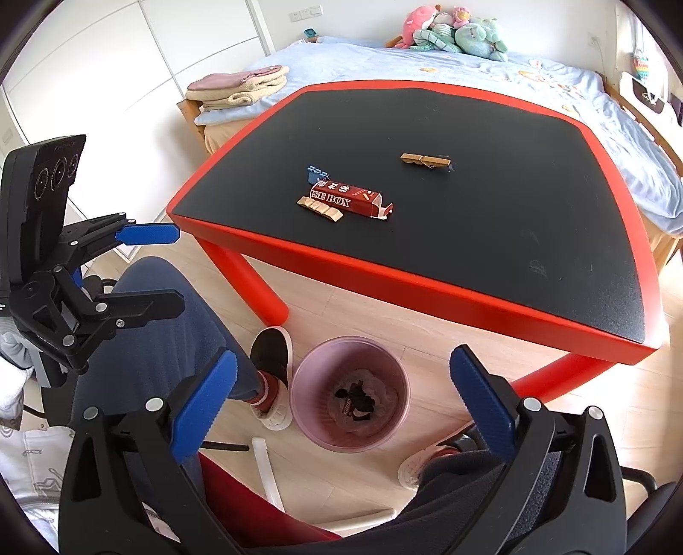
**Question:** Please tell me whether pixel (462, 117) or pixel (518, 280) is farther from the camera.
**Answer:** Pixel (462, 117)

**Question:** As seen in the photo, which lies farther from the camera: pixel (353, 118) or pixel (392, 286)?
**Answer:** Pixel (353, 118)

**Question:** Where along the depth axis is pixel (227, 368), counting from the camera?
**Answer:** Approximately 9.8 centimetres

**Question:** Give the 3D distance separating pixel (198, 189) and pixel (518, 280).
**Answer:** Approximately 44.6 centimetres

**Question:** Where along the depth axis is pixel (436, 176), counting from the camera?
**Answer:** Approximately 26.5 centimetres

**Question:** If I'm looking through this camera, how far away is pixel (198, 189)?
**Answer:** Approximately 36.9 centimetres

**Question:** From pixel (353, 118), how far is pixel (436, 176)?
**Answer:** Approximately 21.5 centimetres

